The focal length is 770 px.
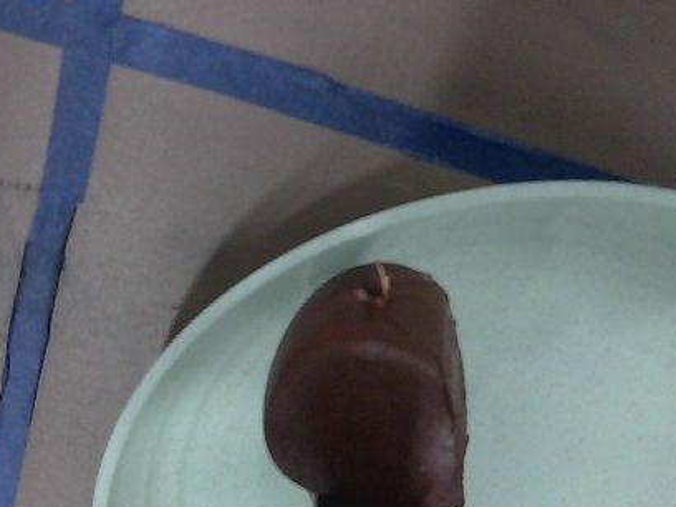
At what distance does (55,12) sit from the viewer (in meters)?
0.154

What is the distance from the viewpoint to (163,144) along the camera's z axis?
0.542ft

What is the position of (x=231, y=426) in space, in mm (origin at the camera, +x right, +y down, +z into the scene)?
(-27, 43, 191)

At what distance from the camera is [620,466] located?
0.198m

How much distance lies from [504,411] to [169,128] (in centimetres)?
10.5

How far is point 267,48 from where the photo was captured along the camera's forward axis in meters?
0.157

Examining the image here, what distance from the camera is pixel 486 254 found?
0.170 meters

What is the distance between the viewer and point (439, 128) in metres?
0.163

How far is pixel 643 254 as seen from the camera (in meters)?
0.168

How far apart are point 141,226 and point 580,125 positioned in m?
0.098

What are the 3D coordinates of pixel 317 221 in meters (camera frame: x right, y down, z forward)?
(-0.005, -0.007, 0.172)

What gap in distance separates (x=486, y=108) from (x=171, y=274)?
0.080m

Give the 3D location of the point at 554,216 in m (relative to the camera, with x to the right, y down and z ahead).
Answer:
(0.044, -0.008, 0.158)

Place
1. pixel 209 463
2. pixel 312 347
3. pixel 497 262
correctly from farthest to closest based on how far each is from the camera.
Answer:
pixel 209 463 → pixel 497 262 → pixel 312 347

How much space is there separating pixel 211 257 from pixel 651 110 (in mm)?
101

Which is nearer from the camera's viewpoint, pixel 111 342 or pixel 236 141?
pixel 236 141

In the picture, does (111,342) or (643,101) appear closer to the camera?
(643,101)

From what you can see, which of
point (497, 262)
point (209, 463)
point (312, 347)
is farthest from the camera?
point (209, 463)

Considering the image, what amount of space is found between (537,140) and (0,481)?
0.540 ft

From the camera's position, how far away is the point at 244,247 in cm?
17.5

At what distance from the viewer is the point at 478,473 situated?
0.654 ft

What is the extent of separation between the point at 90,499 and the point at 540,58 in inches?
6.33
